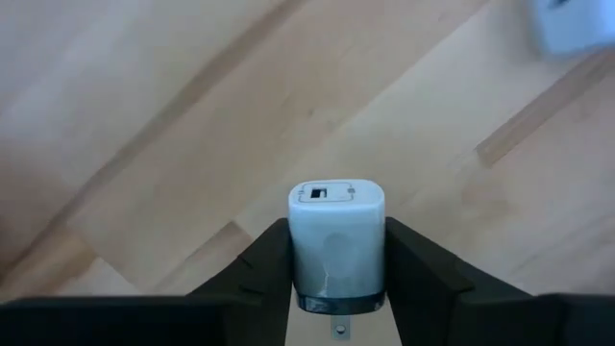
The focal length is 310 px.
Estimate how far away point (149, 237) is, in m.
0.128
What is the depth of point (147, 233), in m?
0.127
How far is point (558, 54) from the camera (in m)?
0.122
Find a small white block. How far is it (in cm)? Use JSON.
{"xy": [335, 235], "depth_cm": 8.4}
